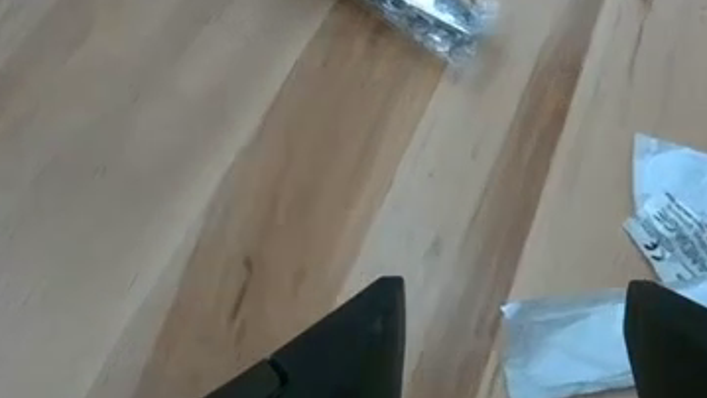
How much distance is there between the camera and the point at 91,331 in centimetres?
16.7

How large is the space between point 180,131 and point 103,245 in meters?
0.04

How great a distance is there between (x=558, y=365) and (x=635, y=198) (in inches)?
2.49

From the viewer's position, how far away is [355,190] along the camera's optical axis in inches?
7.46

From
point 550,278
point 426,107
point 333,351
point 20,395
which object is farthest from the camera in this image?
point 426,107

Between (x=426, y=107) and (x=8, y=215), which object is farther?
(x=426, y=107)

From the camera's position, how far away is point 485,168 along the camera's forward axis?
196 mm

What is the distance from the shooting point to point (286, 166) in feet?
0.63

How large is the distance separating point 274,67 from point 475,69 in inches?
2.58

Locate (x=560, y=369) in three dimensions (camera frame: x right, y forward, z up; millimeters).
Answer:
(57, 167, -47)

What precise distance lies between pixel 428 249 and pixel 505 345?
3.5 cm

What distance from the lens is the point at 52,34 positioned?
0.21 metres

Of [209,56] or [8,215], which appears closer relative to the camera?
[8,215]

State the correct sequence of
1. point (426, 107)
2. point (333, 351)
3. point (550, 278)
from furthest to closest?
point (426, 107) > point (550, 278) > point (333, 351)

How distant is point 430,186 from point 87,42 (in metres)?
0.11

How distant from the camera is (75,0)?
0.697ft

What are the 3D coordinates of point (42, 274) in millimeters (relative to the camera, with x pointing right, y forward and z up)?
(-76, 173, -19)

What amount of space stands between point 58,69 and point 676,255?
19.2 centimetres

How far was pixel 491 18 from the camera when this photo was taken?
8.82 inches

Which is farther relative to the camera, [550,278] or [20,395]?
[550,278]

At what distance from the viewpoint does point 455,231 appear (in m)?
0.19

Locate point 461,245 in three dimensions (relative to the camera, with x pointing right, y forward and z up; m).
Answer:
(0.032, 0.184, -0.014)

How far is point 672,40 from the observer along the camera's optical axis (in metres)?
0.23
